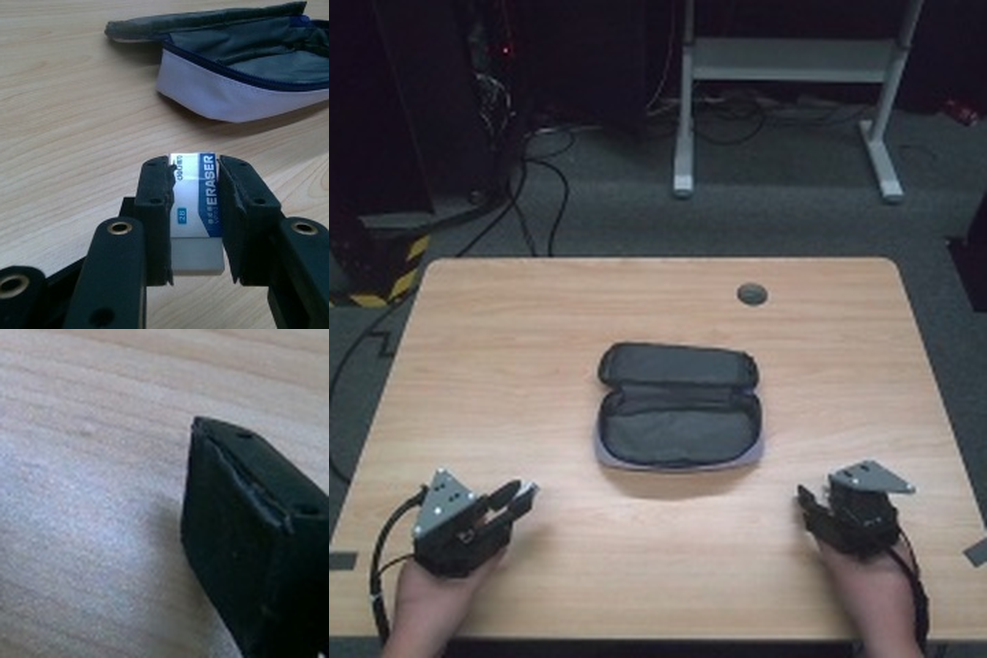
Report the depth value at the spot at (75, 380).
Answer: about 12.4cm
Given 5.3cm, is the spot at (43, 471) nearer the camera than that? Yes or no?
Answer: no
Could you tell me how far apart the spot at (20, 338) and the spot at (30, 438) really are?
Answer: about 2.7cm
Which object has the greater depth, the spot at (221, 548) or the spot at (30, 438)?
Answer: the spot at (30, 438)
Tell me the distance from the viewpoint to the spot at (20, 338).
Answer: about 12.6cm
If I'm looking through this camera, how far away is the spot at (115, 388)?
Answer: about 12.5cm
Based on this photo, what's the distance between the spot at (75, 380) and the spot at (43, 471)?
Answer: about 2.3cm
